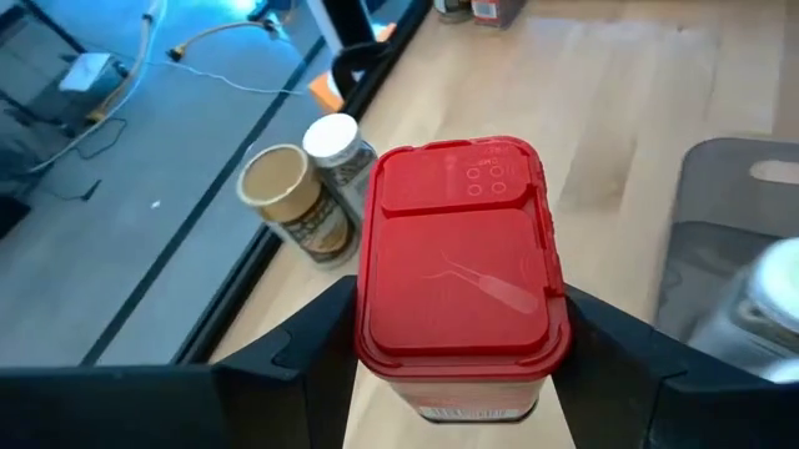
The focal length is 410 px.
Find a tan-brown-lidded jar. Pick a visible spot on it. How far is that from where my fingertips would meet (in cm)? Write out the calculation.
Where the fingertips would meet: at (440, 299), depth ≈ 11.0 cm
Tan-brown-lidded jar: at (279, 187), depth ≈ 30.6 cm
Forward = object depth − fingertip depth = 30.6 − 11.0 = 19.6 cm
Right of the fingertips ≈ -10.4 cm
Down from the fingertips ≈ -5.0 cm
Distance = √(forward² + right² + down²) = √(19.6² + (-10.4)² + (-5.0)²) = 22.7 cm
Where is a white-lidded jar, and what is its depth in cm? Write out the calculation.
Location: (345, 156)
Edge pixels: (324, 181), (374, 151)
Span in pixels = √((374 − 324)² + (181 − 151)²) = 58 px
Actual span ≈ 4.7 cm
Distance = focal length × actual span / span in pixels = 410 × 4.7 / 58 = 33.2 cm
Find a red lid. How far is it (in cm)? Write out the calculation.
Location: (462, 303)
Edge pixels: (361, 258), (556, 258)
Span in pixels = 556 − 361 = 195 px
Actual span ≈ 4.7 cm
Distance = focal length × actual span / span in pixels = 410 × 4.7 / 195 = 9.9 cm
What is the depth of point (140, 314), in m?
1.567
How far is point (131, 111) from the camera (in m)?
2.412
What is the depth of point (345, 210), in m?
0.354
